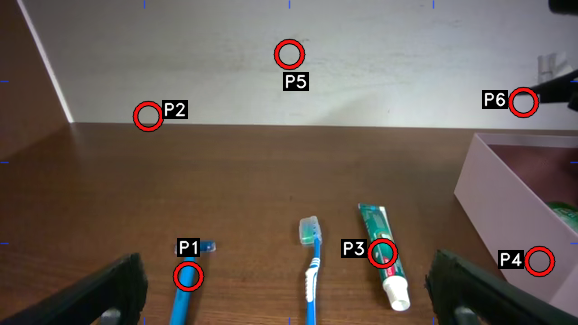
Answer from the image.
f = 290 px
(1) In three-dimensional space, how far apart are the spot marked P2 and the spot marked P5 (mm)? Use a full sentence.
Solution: The distance separating the spot marked P2 and the spot marked P5 is roughly 344 mm.
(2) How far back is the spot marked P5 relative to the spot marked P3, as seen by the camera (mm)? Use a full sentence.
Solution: The extra depth of the spot marked P5 over the spot marked P3 is 264 mm.
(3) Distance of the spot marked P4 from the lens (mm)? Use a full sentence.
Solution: The z-distance from the camera to the spot marked P4 is 251 mm.
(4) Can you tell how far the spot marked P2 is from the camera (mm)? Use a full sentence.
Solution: The spot marked P2 appears at a camera distance of 652 mm.
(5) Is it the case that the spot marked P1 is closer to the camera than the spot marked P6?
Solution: Yes
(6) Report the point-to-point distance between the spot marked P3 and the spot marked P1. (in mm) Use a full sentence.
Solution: The direct distance between the spot marked P3 and the spot marked P1 works out to 195 mm.
